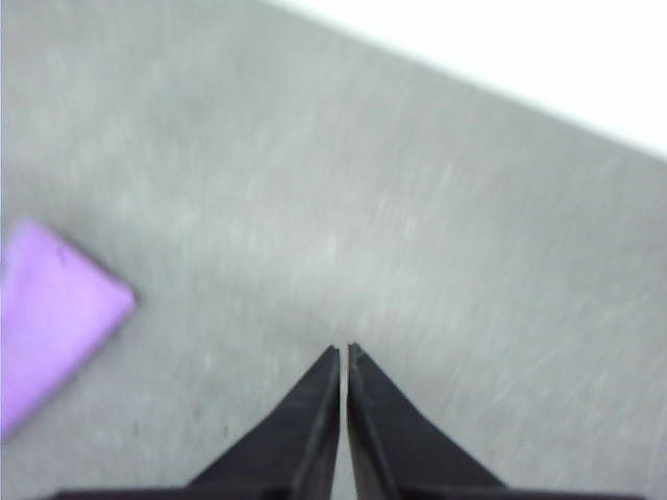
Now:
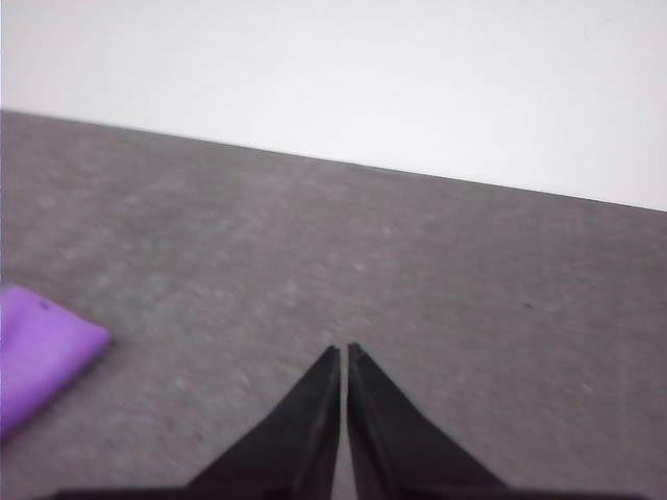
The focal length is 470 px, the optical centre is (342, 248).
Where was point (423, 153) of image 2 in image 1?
[510, 68]
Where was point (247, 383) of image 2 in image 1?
[277, 367]
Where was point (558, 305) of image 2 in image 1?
[614, 314]
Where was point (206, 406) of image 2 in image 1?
[234, 390]
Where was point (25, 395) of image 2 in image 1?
[46, 369]
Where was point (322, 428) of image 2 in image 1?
on the gripper
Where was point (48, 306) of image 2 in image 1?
[67, 260]
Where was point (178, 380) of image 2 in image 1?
[206, 353]
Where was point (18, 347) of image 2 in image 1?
[34, 305]
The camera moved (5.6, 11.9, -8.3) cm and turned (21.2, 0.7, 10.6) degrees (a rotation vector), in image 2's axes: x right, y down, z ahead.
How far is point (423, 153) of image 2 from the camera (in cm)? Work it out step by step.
Same point in image 1: (510, 68)
Lens distortion: small
Without the rotation = (510, 68) rotated by (-21.2, -0.7, -10.6) degrees = (473, 225)
Disparity in y = 225 - 153 = 72 px
Pixels from centre = 225 - 248 = -23 px
Depth = (focal length · move down - pixels from centre · move ahead) / disparity = (470 · 11.9 - (-23) · (-8.3)) / 72 = (5593 - 190.9) / 72 = 5402.1 / 72 = 75.0 cm
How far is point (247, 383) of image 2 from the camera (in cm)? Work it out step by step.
Same point in image 1: (277, 367)
Lens distortion: small
Without the rotation = (277, 367) rotated by (-21.2, -0.7, -10.6) degrees = (304, 595)
Disparity in y = 595 - 383 = 212 px
Pixels from centre = 595 - 248 = 347 px
Depth = (focal length · move down - pixels from centre · move ahead) / disparity = (470 · 11.9 - 347 · (-8.3)) / 212 = (5593 - (-2880.1)) / 212 = 8473.1 / 212 = 40.0 cm
